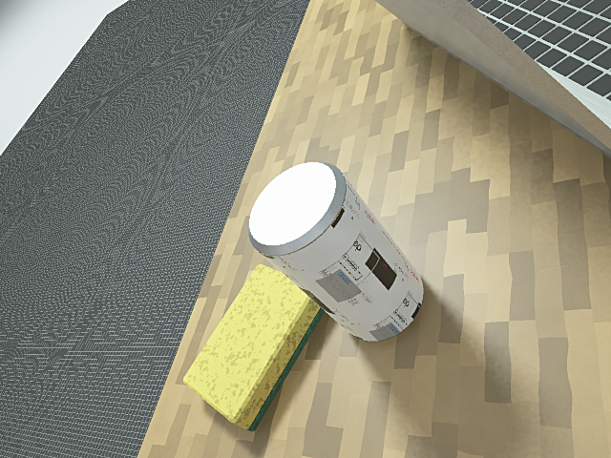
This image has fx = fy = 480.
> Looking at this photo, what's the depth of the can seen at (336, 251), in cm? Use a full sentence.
Relative to the camera, the can seen at (336, 251) sits at a depth of 26.0 centimetres.
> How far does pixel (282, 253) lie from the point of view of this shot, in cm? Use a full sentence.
The camera is separated from pixel (282, 253) by 25.6 centimetres.
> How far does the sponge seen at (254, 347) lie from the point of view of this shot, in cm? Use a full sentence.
The sponge seen at (254, 347) appears at a camera distance of 35.8 centimetres.
